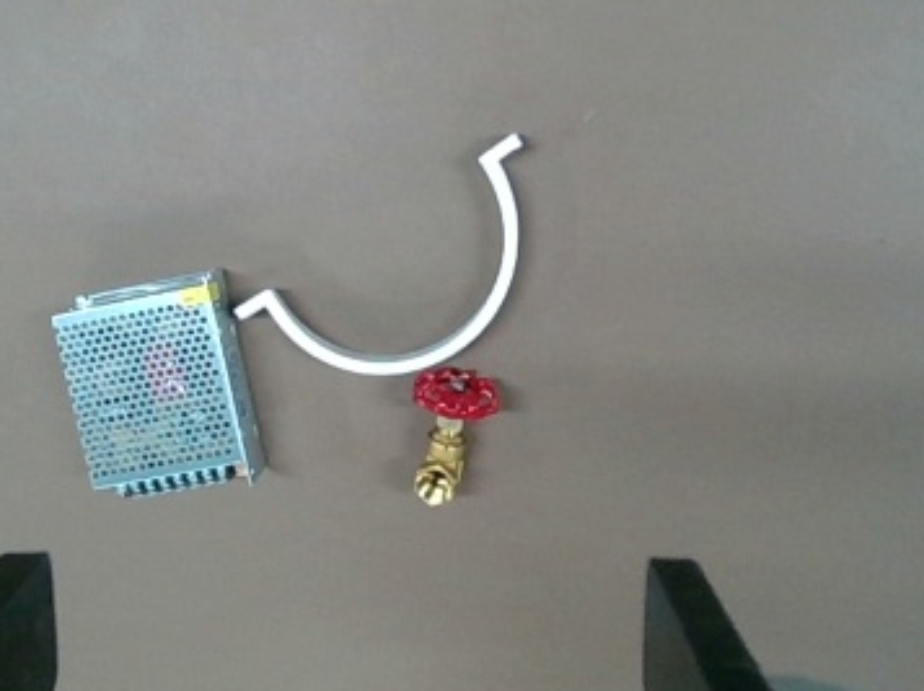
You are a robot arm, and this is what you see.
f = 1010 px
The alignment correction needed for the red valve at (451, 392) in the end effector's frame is 1.3 inches right and 2.6 inches down.
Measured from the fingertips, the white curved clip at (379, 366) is 17.2 inches away.
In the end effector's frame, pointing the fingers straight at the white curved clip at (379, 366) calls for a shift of 0.4 inches left and 2.2 inches down.
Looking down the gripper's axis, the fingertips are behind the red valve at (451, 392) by 16.3 inches.
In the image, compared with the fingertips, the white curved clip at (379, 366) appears higher.
